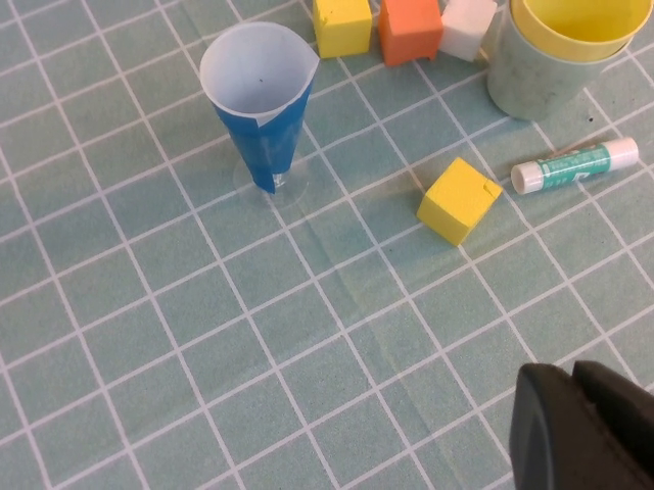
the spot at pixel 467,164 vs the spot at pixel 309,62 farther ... The spot at pixel 467,164.
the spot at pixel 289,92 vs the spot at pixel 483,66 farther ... The spot at pixel 483,66.
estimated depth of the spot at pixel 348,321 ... 0.39 m.
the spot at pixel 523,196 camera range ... 0.42 m.
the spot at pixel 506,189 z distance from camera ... 0.42 m.
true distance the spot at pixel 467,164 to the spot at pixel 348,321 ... 0.12 m.
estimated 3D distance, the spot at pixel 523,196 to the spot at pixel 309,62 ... 0.18 m.
